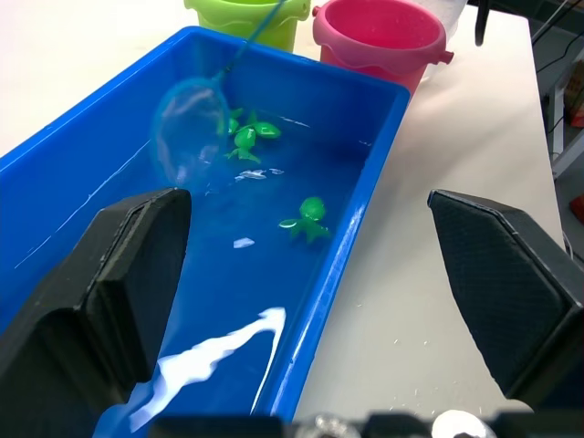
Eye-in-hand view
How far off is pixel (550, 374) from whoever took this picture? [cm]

6.1 cm

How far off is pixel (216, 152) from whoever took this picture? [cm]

25.9 cm

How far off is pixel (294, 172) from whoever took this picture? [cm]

26.8 cm

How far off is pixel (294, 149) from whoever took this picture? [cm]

28.5 cm

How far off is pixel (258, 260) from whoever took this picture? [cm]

21.7 cm

